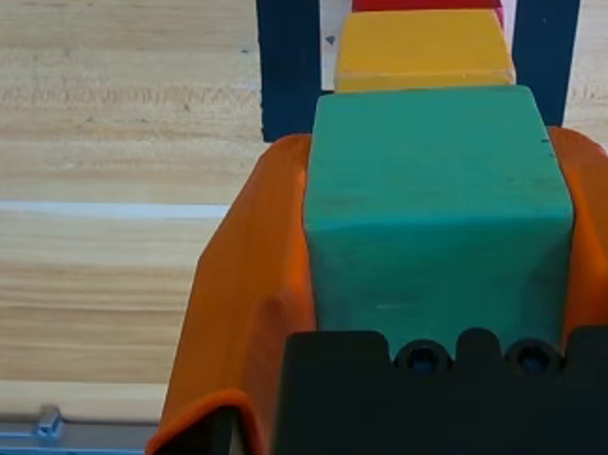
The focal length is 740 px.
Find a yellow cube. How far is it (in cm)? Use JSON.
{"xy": [415, 47], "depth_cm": 16.0}
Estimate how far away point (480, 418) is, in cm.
7.0
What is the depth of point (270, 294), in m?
0.10
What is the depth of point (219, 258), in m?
0.11
